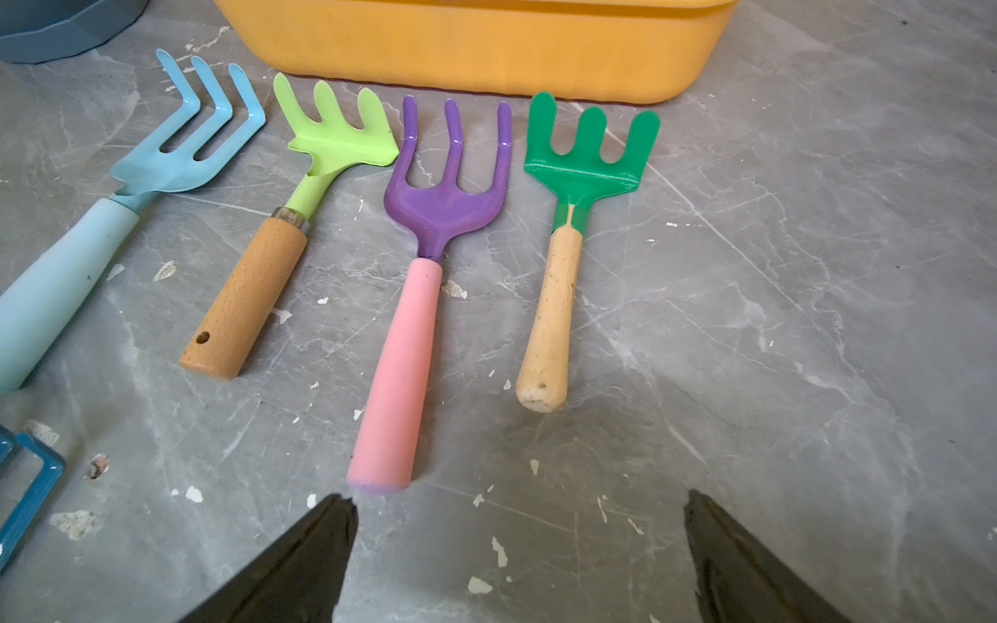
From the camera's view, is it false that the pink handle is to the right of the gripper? Yes.
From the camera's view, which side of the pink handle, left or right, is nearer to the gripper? Right.
